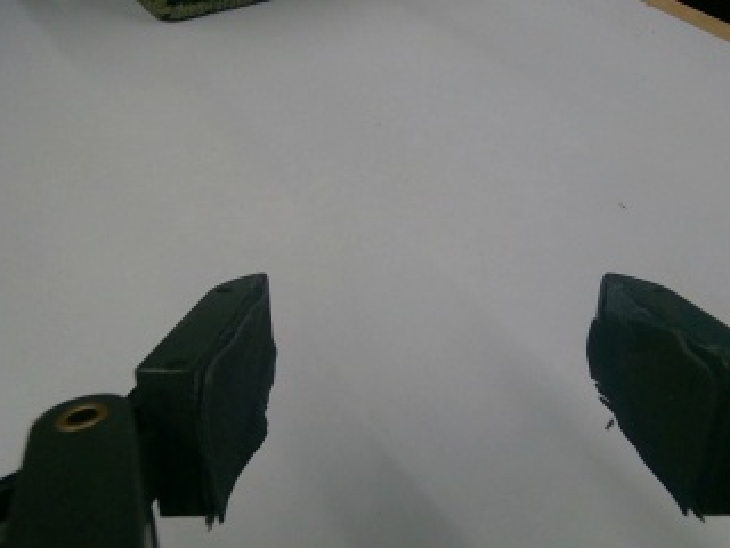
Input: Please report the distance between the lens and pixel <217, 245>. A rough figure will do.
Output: Around 19 cm
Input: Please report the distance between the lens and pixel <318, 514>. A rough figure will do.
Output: Around 13 cm
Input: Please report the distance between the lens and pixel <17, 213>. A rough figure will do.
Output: Around 19 cm
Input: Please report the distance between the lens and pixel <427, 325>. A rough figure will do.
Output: Around 17 cm
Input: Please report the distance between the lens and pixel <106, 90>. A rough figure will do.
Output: Around 25 cm
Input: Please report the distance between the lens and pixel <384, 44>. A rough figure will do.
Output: Around 30 cm
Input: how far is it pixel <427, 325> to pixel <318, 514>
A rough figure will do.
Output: Around 7 cm
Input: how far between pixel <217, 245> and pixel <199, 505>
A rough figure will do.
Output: Around 13 cm
